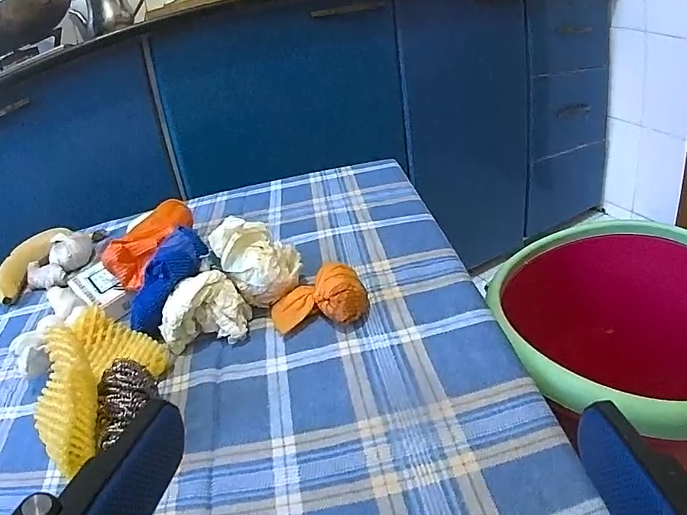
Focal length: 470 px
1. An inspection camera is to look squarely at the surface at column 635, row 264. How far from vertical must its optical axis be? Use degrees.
77°
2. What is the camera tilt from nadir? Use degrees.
59°
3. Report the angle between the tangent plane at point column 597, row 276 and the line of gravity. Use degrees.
10°
